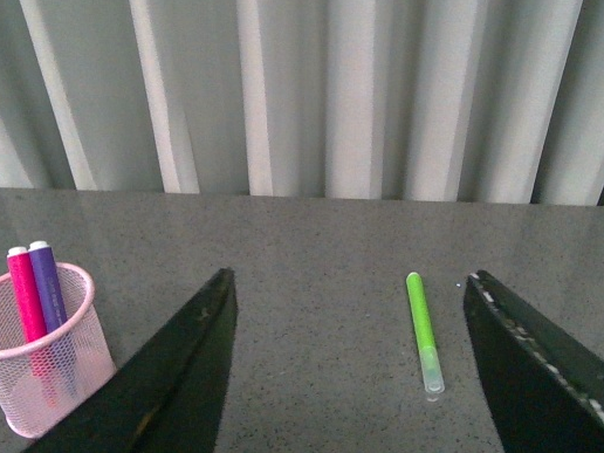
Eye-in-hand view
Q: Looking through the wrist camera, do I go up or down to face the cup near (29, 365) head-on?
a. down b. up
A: a. down
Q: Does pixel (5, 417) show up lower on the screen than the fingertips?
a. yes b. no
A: a. yes
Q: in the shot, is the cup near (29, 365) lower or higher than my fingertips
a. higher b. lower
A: b. lower
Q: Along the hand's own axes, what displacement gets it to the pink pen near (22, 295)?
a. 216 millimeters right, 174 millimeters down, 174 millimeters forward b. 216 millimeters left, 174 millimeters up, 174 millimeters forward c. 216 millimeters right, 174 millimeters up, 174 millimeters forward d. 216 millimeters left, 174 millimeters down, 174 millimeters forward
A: d. 216 millimeters left, 174 millimeters down, 174 millimeters forward
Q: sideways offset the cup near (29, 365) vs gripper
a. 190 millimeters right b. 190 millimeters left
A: b. 190 millimeters left
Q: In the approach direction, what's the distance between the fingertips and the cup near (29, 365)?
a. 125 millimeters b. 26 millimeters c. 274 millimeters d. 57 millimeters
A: a. 125 millimeters
